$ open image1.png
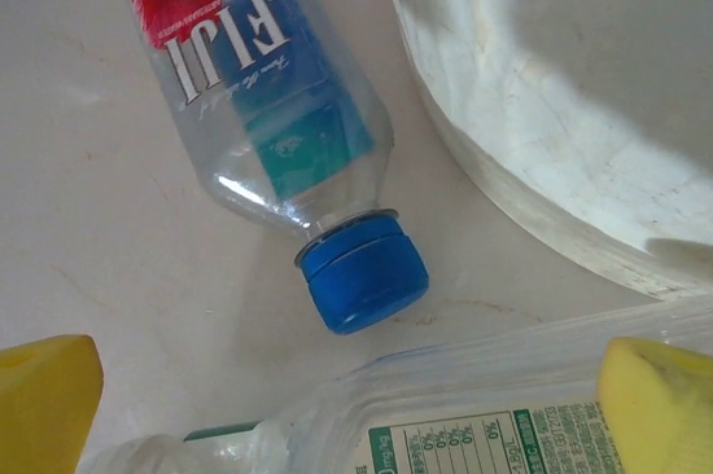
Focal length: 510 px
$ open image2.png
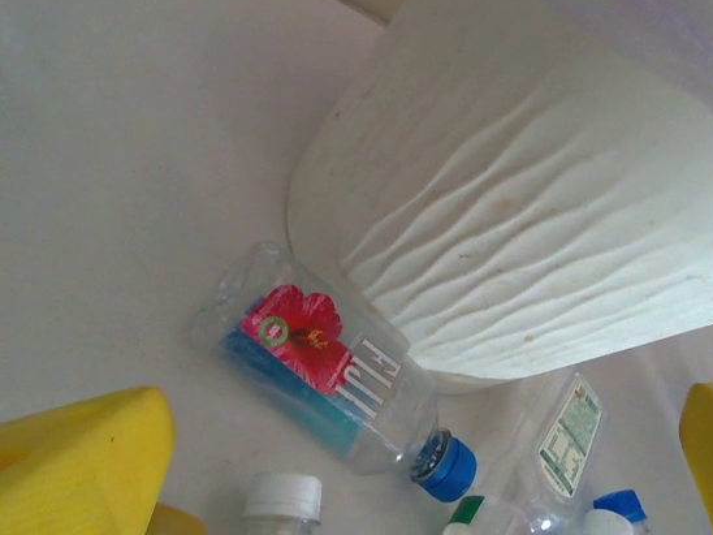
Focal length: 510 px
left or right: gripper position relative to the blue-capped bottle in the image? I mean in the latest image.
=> Right
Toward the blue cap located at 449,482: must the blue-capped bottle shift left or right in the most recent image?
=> Right
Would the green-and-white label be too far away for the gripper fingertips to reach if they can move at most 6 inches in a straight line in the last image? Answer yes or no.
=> Yes
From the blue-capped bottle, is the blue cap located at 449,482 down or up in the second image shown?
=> Down
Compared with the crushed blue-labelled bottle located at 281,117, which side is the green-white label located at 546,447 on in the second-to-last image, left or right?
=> Right
